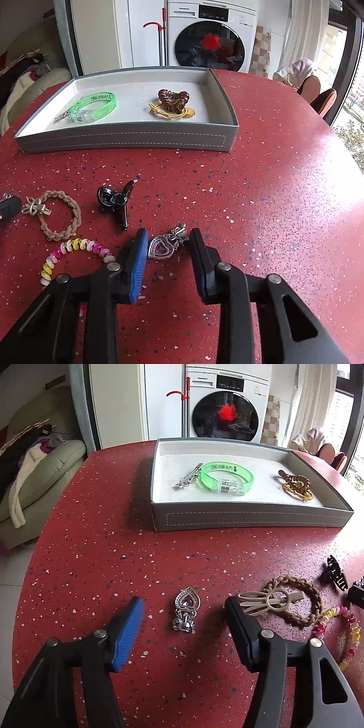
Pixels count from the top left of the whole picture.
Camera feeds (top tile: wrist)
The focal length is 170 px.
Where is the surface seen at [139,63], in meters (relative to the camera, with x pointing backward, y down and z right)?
(-1.053, -0.907, -0.297)

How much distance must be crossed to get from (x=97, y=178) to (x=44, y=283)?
4.43 inches

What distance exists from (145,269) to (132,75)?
1.112 feet

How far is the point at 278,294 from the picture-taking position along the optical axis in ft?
0.174

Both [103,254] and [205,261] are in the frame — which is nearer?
[205,261]

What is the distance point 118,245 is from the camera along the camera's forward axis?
120mm

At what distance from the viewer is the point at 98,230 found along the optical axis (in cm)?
12.5

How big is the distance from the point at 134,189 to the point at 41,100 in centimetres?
42.8

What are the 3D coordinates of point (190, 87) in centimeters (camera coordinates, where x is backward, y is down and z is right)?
(-28.9, -17.7, 2.0)

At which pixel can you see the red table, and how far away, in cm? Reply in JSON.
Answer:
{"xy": [284, 196], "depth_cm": 15.8}

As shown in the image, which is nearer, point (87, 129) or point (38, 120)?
point (87, 129)

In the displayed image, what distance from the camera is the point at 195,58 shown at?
988 mm

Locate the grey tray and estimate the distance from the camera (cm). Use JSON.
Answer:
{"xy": [127, 138], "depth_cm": 17.2}

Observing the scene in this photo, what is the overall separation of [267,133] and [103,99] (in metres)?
0.267

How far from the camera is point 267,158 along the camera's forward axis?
190 mm

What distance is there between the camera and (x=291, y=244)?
128 millimetres

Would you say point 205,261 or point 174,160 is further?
point 174,160

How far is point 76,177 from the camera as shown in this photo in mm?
157

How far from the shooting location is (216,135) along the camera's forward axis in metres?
0.169
